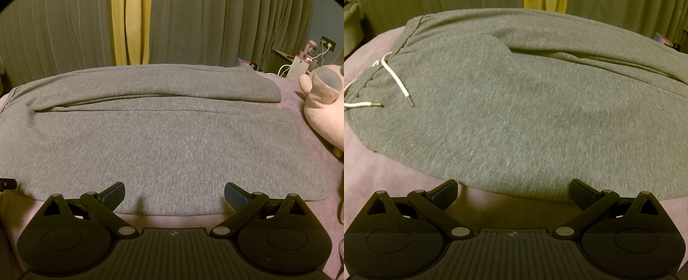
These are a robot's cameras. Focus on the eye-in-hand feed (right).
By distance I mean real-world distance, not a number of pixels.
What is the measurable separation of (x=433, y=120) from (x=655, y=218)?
21.6 cm

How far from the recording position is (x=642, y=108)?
211 mm

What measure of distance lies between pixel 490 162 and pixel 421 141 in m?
0.083

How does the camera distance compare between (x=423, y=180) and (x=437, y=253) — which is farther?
(x=423, y=180)

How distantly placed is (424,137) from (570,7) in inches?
48.67

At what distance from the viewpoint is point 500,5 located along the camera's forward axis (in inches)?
37.09

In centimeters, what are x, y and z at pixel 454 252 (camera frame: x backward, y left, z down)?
(-4.9, 2.1, 3.8)

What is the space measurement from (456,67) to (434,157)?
0.130m

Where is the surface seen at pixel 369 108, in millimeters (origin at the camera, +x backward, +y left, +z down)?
(-197, 222, -48)

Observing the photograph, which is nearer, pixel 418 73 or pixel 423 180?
pixel 423 180

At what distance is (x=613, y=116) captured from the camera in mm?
198

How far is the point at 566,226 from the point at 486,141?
12.8 centimetres

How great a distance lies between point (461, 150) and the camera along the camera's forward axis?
6.75 inches

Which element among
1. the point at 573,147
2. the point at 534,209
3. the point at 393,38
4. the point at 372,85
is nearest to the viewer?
the point at 534,209

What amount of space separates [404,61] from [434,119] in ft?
0.513

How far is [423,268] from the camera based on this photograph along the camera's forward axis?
39 mm

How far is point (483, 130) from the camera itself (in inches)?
7.22

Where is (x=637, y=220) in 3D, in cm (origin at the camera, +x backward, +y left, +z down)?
(-5.9, -5.4, 3.5)

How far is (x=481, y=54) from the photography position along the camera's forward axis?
0.731 feet

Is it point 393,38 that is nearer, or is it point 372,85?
point 372,85

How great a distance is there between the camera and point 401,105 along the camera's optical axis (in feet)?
0.676

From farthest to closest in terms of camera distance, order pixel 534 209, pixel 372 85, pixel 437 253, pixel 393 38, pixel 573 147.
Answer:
1. pixel 393 38
2. pixel 372 85
3. pixel 573 147
4. pixel 534 209
5. pixel 437 253

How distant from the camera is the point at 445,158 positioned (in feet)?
0.545
